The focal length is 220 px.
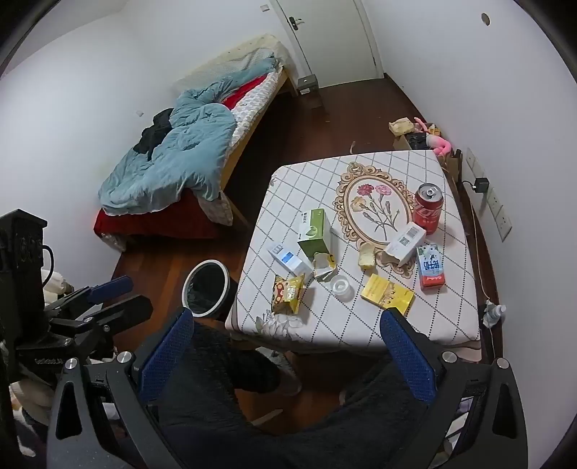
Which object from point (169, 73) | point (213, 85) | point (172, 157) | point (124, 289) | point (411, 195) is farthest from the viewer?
point (169, 73)

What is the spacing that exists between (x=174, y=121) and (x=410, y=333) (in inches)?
81.68

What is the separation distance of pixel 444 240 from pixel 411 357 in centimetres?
45.7

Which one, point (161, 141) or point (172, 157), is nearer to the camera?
point (172, 157)

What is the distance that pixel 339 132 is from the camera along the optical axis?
1545mm

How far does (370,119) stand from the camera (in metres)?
1.51

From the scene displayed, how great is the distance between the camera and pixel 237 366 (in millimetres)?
526

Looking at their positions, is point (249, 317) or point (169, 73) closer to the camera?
point (249, 317)

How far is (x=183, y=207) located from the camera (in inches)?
42.40

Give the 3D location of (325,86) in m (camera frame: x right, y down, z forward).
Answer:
(0.479, -1.965, 2.216)

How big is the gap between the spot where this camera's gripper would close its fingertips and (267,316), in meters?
0.39

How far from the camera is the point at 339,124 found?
161.1 centimetres

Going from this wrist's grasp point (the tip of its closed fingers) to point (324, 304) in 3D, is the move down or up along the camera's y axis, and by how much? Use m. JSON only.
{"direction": "down", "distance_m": 0.091}

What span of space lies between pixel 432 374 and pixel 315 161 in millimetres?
748

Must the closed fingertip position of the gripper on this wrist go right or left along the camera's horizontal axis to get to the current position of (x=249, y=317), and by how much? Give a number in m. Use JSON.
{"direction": "left", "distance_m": 0.092}

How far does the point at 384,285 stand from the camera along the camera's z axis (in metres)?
0.42

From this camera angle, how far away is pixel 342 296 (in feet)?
1.48

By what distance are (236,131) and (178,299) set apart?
41.76 inches

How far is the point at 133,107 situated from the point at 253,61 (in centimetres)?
150.3

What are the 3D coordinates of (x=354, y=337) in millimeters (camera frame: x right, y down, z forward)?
(133, 182, 398)

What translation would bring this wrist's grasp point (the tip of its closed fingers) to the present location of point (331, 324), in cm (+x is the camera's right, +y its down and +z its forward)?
(9.0, 12.5, 30.1)

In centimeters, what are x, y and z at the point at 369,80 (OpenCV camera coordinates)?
(98.7, -197.9, 200.9)

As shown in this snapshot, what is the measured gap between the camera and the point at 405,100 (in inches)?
58.62

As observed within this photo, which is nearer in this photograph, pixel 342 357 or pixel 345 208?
pixel 345 208

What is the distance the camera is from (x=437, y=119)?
935 millimetres

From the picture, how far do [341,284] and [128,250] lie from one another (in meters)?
2.17

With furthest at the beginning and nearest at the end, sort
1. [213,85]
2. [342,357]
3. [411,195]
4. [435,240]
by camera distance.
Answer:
1. [213,85]
2. [342,357]
3. [411,195]
4. [435,240]
